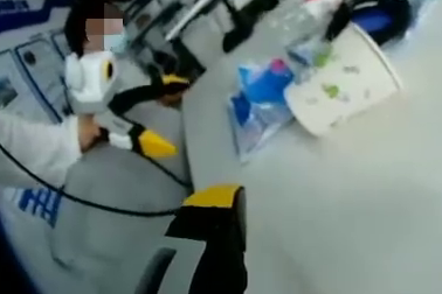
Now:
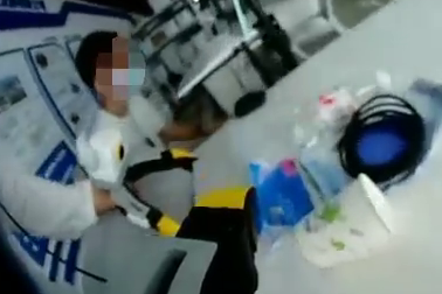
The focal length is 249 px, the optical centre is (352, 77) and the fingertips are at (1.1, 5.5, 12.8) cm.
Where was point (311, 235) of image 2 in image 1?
[301, 86]
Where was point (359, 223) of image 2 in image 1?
[353, 58]
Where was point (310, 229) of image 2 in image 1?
[300, 82]
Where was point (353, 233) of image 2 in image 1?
[347, 71]
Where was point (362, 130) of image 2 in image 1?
[351, 15]
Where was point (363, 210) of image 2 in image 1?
[357, 45]
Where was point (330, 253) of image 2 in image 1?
[322, 103]
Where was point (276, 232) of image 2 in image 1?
[266, 116]
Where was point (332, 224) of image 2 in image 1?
[324, 68]
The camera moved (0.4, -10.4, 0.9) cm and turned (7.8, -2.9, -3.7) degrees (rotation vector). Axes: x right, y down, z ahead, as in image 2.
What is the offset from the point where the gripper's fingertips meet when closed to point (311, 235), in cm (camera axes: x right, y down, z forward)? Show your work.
Match in image 1: (301, 86)
Lens distortion: too large to triangulate
Depth ~ 17.6 cm
Right of the camera ~ -3.4 cm
Down from the camera ~ 13.3 cm
Offset = (right, down, depth) - fingertips = (-3.4, 13.3, 17.6) - (1.1, 5.5, 12.8) = (-4.5, 7.8, 4.8) cm
Is that point where the fingertips would close? no
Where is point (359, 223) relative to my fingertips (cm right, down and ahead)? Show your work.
Match in image 1: (353, 58)
Lens distortion: too large to triangulate
Depth ~ 16.4 cm
Right of the camera ~ 0.5 cm
Down from the camera ~ 11.1 cm
Offset = (right, down, depth) - fingertips = (0.5, 11.1, 16.4) - (1.1, 5.5, 12.8) = (-0.6, 5.6, 3.6) cm
Is that point where the fingertips would close? no
